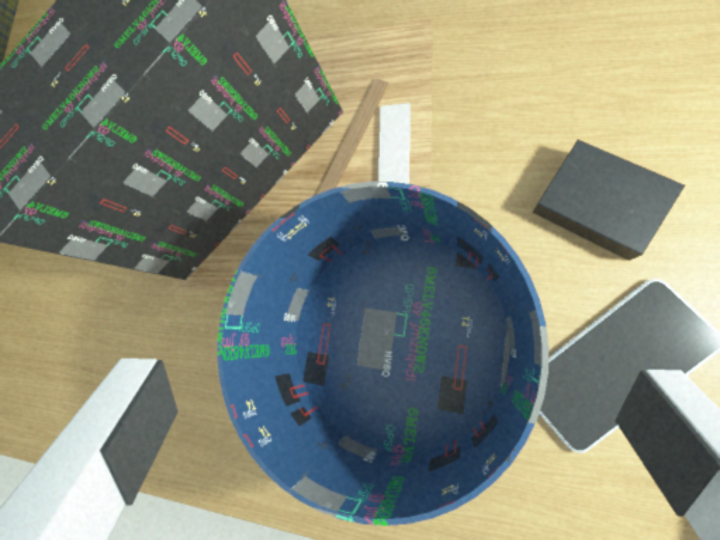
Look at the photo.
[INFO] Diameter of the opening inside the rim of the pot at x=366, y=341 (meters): 0.199
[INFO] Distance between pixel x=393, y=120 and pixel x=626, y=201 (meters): 0.214
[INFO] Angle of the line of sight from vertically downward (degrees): 16
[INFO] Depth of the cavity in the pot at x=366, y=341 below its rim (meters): 0.120
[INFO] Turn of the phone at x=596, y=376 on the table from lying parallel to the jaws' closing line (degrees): 40
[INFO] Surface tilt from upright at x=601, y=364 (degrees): 90
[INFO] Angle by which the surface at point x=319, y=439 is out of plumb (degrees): 2
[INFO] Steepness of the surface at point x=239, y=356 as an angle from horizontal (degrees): 90
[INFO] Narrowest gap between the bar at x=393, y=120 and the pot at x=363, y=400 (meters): 0.037
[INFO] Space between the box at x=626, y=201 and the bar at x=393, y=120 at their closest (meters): 0.111
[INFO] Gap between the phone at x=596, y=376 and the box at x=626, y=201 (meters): 0.020
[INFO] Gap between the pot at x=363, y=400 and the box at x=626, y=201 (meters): 0.064
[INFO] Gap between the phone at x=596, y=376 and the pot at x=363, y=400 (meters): 0.009
